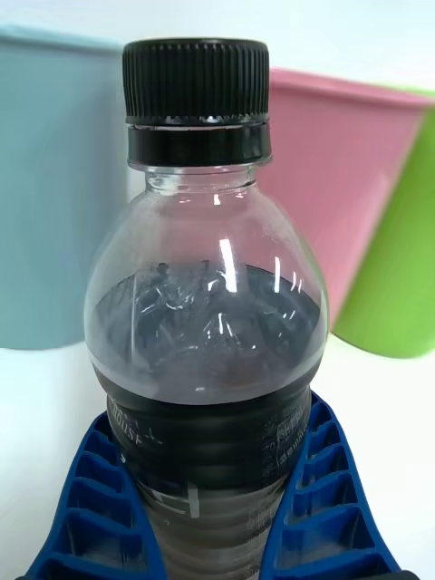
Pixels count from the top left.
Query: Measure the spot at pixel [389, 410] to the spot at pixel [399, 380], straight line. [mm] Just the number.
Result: 44
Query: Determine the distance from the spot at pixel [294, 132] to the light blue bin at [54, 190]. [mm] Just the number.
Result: 157
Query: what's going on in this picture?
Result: a clear plastic bottle with a black cap is held between two blue gripper fingers, with blue, pink and green containers behind it on a white surface.
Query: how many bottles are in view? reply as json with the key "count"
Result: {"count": 1}
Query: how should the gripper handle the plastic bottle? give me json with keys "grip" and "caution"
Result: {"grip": "hold it around the body with gentle, even pressure", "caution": "don't squeeze too hard, the thin plastic can dent"}
